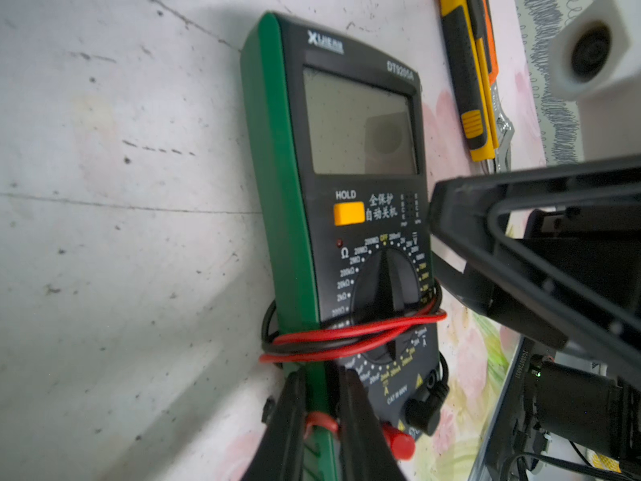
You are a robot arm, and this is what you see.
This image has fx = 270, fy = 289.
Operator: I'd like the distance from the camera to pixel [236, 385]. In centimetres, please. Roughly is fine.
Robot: 11 centimetres.
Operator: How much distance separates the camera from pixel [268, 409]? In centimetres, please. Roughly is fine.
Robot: 12 centimetres.
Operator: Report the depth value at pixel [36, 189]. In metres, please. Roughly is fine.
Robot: 0.07 metres.
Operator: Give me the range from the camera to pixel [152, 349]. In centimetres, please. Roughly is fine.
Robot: 9 centimetres.
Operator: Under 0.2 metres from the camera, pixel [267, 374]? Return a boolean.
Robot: True
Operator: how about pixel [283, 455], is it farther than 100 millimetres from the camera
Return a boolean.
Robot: False
